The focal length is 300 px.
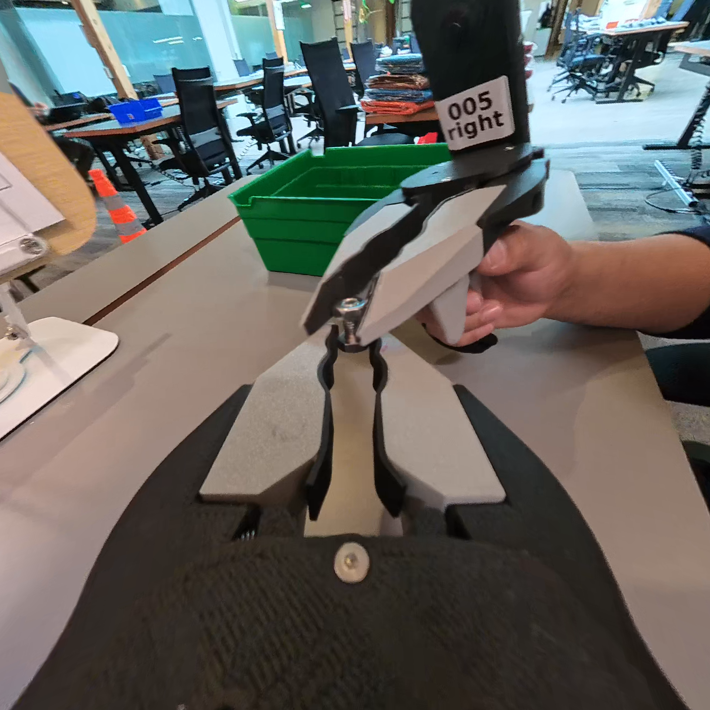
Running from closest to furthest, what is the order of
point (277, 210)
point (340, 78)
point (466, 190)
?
point (466, 190), point (277, 210), point (340, 78)

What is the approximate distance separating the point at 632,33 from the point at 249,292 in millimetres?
6219

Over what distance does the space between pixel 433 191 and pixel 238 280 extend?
32.1 centimetres

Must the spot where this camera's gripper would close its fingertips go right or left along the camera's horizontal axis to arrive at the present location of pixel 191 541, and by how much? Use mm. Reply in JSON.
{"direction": "left", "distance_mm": 30}

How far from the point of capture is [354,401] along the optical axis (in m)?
0.25

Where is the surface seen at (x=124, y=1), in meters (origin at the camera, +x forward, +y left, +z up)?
(4.870, 3.769, 5.782)

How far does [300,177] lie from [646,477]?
1.708ft

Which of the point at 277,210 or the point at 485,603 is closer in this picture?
the point at 485,603

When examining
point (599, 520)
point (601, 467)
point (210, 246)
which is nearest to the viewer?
point (599, 520)

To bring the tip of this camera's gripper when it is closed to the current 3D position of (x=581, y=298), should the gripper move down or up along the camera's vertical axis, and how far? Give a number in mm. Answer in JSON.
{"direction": "up", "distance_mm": 29}

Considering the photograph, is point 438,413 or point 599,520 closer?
point 438,413

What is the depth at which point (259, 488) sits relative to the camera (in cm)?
6.5

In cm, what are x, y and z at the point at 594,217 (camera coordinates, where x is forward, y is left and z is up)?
(203.2, -163.4, 93.5)

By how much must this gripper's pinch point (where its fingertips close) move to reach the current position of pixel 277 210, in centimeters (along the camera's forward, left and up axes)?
(18.4, 8.7, 14.8)

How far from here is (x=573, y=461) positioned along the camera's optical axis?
0.20 meters

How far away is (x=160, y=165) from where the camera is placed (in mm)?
2590

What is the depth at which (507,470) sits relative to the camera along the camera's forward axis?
2.72 inches

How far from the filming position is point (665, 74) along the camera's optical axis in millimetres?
4651

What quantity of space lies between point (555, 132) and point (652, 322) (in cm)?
477.0

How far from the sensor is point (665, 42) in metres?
3.92

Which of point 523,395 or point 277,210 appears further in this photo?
point 277,210

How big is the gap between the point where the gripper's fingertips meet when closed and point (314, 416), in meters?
0.08

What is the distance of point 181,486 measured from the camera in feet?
0.21

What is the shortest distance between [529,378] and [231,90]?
4.00m

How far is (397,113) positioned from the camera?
54.69 inches

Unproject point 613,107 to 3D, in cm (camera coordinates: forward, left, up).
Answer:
(413.5, -358.6, 344.2)

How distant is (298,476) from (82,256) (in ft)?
11.31
